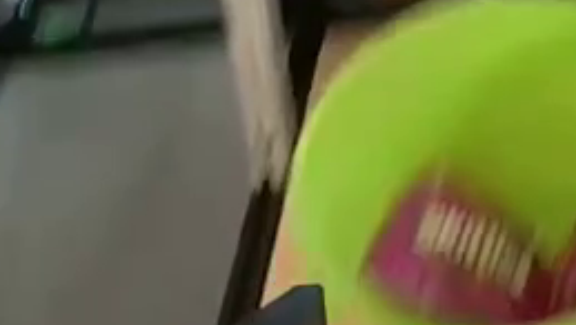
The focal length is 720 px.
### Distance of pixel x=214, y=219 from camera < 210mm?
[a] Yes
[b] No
[b]

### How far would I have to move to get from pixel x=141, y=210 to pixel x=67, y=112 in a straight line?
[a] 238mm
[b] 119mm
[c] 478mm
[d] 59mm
[b]

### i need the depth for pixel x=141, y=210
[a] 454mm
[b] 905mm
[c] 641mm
[a]

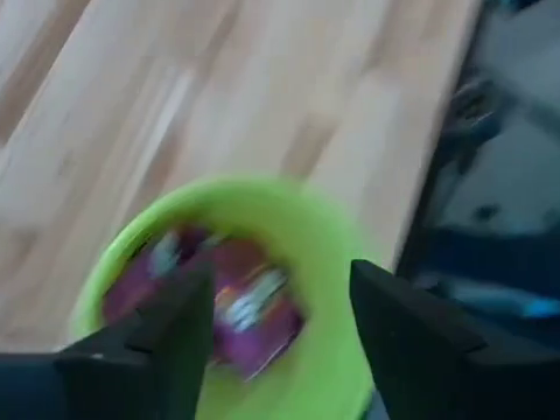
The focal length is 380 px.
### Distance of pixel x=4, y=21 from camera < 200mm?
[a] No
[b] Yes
[a]

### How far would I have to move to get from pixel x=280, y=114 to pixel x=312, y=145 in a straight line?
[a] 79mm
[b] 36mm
[b]

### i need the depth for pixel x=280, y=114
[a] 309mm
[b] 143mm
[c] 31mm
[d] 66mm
[a]

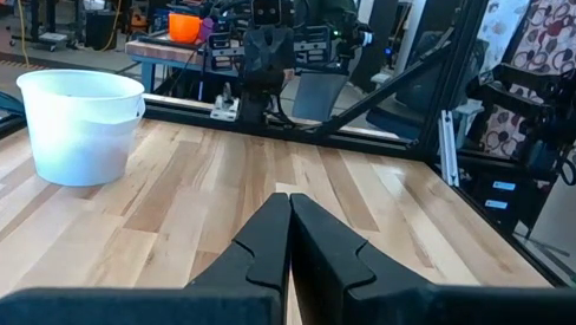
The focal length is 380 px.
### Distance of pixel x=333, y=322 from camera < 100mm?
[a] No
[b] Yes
[b]

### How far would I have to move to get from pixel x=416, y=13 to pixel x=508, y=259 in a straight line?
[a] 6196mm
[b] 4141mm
[b]

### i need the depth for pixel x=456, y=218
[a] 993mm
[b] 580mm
[b]

